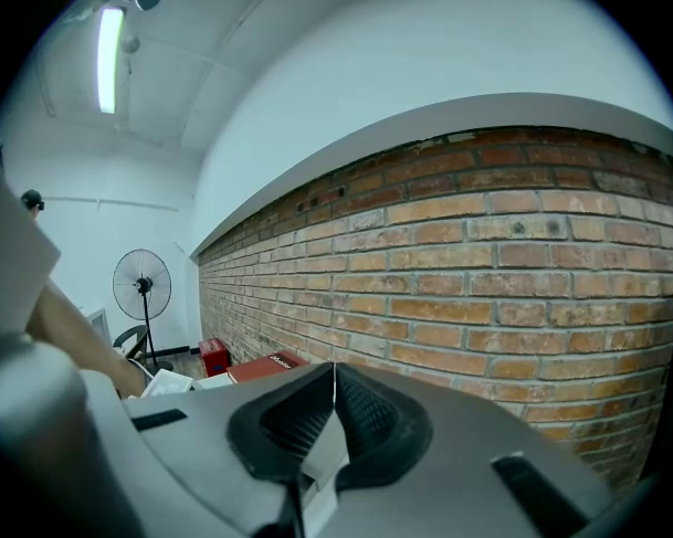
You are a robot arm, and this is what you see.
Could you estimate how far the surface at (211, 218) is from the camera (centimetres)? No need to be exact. Approximately 101 centimetres
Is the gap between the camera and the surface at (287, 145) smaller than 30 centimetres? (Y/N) N
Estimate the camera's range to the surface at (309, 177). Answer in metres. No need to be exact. Approximately 0.50 metres
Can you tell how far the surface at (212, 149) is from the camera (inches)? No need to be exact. Approximately 59 inches
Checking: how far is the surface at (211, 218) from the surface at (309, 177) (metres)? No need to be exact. Approximately 0.96 metres
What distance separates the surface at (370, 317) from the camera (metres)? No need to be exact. Approximately 0.42 metres
